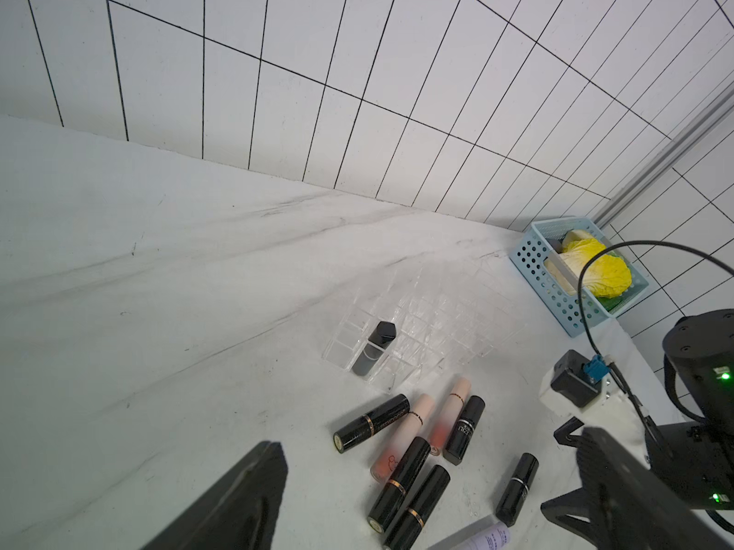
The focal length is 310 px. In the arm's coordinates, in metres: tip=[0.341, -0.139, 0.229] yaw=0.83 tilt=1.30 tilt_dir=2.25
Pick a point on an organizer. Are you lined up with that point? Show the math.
Organizer: pixel (445, 306)
Spot straight below the gripper: (278, 545)
Offset right in the image ≈ 0.160 m
Offset up in the image ≈ 0.265 m
Image right, in the arm's axes = (cos(yaw), sin(yaw)) = (cos(0.83), sin(0.83)) = (0.675, 0.738)
Image up, in the arm's axes = (-sin(yaw), cos(yaw)) = (-0.738, 0.675)
Move = offset right × image right + offset up × image up = 0.160 × (0.675, 0.738) + 0.265 × (-0.738, 0.675) = (-0.088, 0.297) m
New position = tip + move = (0.341, -0.139) + (-0.088, 0.297) = (0.253, 0.158) m
Distance to move = √((-0.088)² + 0.297²) = 0.310 m
Lined up (within 0.02 m)? 0.310 ≥ 0.02, so no
